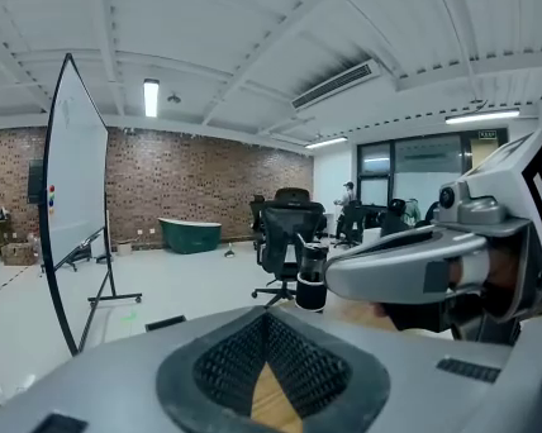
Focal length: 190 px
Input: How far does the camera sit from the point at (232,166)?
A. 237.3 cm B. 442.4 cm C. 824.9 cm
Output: B
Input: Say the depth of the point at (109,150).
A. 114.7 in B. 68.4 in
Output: A
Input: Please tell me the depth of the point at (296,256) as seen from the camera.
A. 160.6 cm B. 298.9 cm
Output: A
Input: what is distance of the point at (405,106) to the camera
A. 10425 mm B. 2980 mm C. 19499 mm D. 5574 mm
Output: B
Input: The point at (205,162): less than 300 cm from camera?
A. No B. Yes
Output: A
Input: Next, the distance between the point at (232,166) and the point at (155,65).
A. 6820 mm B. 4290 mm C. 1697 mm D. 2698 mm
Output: D
